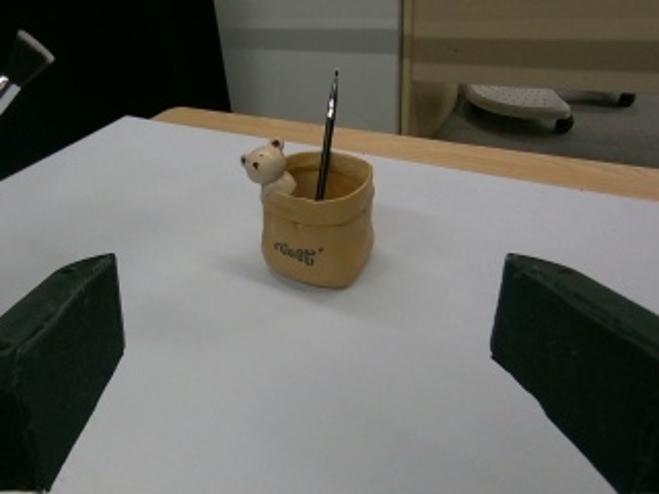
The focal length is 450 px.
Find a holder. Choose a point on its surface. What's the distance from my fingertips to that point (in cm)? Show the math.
Where the fingertips would meet: pixel (301, 272), depth ~ 11.2 cm
Holder: pixel (318, 221), depth ~ 28.8 cm
Forward = object depth - fingertip depth = 28.8 - 11.2 = 17.6 cm
Right of the fingertips ~ 2.4 cm
Down from the fingertips ~ -2.3 cm
Total distance = sqrt(forward**2 + right**2 + down**2) = sqrt(17.6**2 + 2.4**2 + (-2.3)**2) = 17.9 cm
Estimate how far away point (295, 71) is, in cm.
162.6
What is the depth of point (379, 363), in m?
0.269
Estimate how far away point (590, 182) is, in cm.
41.3
